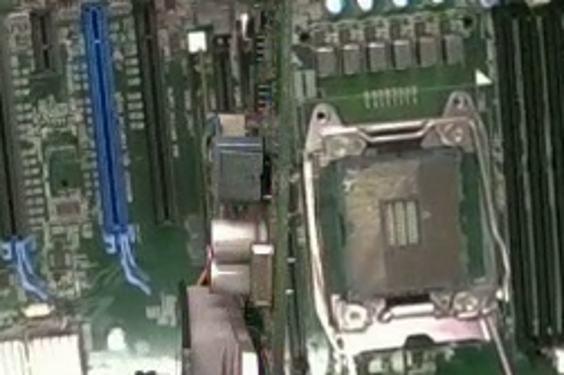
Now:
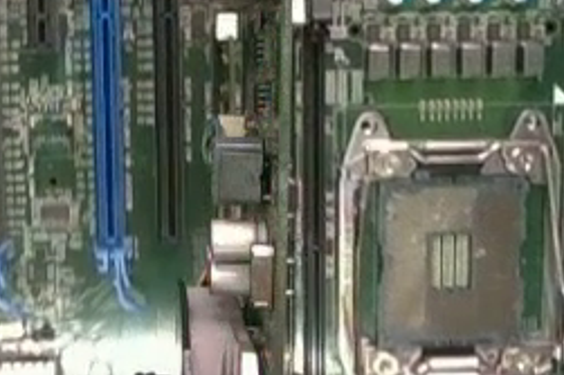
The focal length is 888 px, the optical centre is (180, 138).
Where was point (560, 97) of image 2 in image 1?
[481, 79]
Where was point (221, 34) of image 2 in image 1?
[193, 49]
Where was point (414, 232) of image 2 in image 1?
[369, 201]
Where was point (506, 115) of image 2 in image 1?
[438, 98]
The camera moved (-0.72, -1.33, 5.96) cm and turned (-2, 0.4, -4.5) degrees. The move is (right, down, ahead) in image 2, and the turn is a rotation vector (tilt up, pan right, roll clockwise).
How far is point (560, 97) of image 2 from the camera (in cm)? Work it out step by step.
Match in image 1: (481, 79)
Lens distortion: small
Corrected for the turn = (481, 79) rotated by (2, -0.4, 4.5) degrees = (480, 72)
Disparity in x = 480 - 560 = -80 px
Pixels from centre = 480 - 180 = 300 px
Depth = (focal length × move right - pixels from centre × move ahead) / disparity = (888 × (-0.72) - 300 × 5.96) / (-80) = (-639.36 - 1788) / (-80) = -2427.36 / (-80) = 30.3 cm
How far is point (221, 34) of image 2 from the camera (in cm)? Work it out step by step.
Match in image 1: (193, 49)
Lens distortion: small
Corrected for the turn = (193, 49) rotated by (2, -0.4, 4.5) degrees = (195, 19)
Disparity in x = 195 - 221 = -26 px
Pixels from centre = 195 - 180 = 15 px
Depth = (focal length × move right - pixels from centre × move ahead) / disparity = (888 × (-0.72) - 15 × 5.96) / (-26) = (-639.36 - 89.4) / (-26) = -728.76 / (-26) = 28.0 cm
